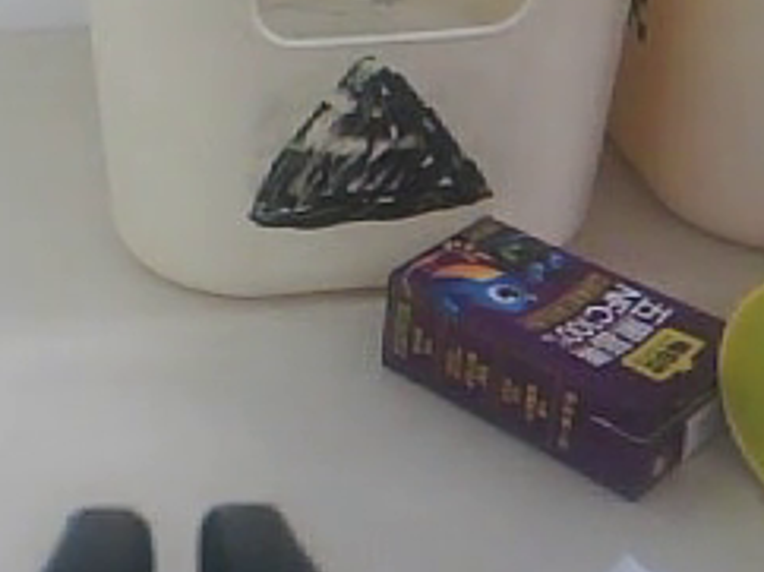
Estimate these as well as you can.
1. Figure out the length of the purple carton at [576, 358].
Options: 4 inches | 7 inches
4 inches
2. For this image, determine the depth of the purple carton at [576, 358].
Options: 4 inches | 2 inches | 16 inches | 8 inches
16 inches
